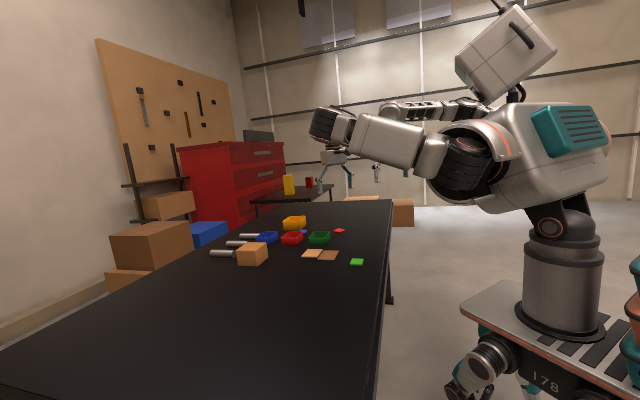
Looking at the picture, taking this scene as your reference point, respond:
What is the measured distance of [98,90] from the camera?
8.490 feet

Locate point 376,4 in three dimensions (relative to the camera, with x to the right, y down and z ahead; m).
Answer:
(0.882, -3.051, 4.088)

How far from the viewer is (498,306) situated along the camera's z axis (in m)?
0.849

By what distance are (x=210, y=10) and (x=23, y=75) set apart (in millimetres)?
3032

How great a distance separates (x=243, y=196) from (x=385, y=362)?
2176 mm

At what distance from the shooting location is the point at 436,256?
8.313 feet

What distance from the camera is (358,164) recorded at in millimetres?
4668

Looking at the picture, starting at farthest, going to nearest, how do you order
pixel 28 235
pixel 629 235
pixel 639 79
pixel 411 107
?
pixel 639 79 → pixel 629 235 → pixel 28 235 → pixel 411 107

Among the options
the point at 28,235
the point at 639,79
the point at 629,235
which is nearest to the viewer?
the point at 28,235

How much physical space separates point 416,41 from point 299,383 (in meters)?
4.780

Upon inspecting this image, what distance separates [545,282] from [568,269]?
0.065m

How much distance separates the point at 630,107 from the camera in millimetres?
3490

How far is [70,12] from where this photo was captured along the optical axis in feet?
7.842

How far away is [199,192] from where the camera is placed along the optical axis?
291.6cm

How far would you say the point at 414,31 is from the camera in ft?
12.811

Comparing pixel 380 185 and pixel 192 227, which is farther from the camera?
pixel 380 185

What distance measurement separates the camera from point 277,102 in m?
4.863

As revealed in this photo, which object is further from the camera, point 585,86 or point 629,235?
point 585,86

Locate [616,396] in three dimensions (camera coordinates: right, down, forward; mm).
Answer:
(652, 432, 576)

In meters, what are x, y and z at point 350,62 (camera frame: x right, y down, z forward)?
(0.508, -2.291, 4.365)

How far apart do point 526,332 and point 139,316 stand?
3.395ft

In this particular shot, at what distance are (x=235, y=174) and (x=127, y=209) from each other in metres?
1.218

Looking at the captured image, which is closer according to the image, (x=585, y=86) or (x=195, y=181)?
(x=195, y=181)
